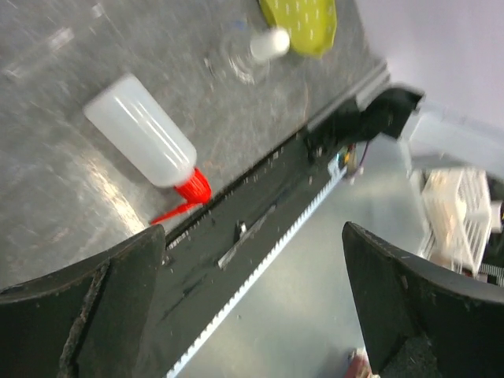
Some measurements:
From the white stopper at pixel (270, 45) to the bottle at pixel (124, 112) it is 0.174 metres.
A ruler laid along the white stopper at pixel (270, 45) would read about 0.045 metres.
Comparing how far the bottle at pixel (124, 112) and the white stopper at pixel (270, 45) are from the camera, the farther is the white stopper.
